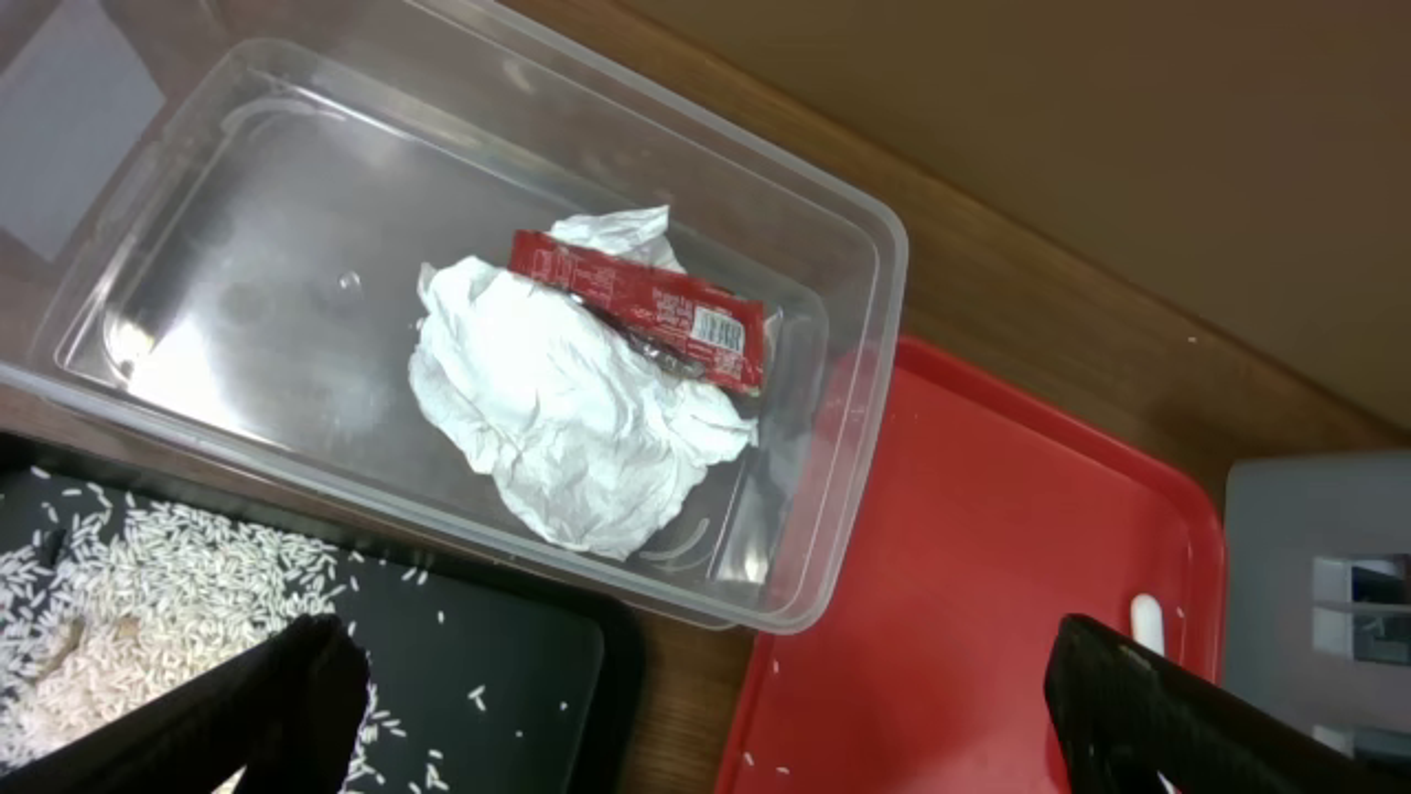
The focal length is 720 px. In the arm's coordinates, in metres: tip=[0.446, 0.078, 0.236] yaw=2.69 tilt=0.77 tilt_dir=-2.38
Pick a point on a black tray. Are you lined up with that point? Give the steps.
Black tray: at (536, 638)
Spot straight below the gripper: (526, 605)
Error right in the picture ≈ 0.006 m
Error up in the picture ≈ -0.014 m
Picture right, in the arm's axes = (cos(yaw), sin(yaw)) = (cos(2.69), sin(2.69)) = (-0.900, 0.436)
Picture up, in the arm's axes = (-sin(yaw), cos(yaw)) = (-0.436, -0.900)
Move = error right × picture right + error up × picture up = 0.006 × (-0.900, 0.436) + (-0.014) × (-0.436, -0.900) = (0.001, 0.015) m
Goal = tip + move = (0.446, 0.078) + (0.001, 0.015) = (0.447, 0.093) m
Length of the move = √(0.001² + 0.015²) = 0.015 m
Lined up (within 0.02 m)? 0.015 < 0.02, so yes
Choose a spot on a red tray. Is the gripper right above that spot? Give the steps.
Red tray: at (1026, 521)
Spot straight below the gripper: (526, 605)
Error right in the picture ≈ 0.284 m
Error up in the picture ≈ 0.048 m
Picture right, in the arm's axes = (cos(yaw), sin(yaw)) = (cos(2.69), sin(2.69)) = (-0.900, 0.436)
Picture up, in the arm's axes = (-sin(yaw), cos(yaw)) = (-0.436, -0.900)
Move = error right × picture right + error up × picture up = 0.284 × (-0.900, 0.436) + 0.048 × (-0.436, -0.900) = (-0.277, 0.081) m
Goal = tip + move = (0.446, 0.078) + (-0.277, 0.081) = (0.169, 0.159) m
Length of the move = √((-0.277)² + 0.081²) = 0.289 m
Lined up (within 0.02 m)? 0.289 ≥ 0.02, so no
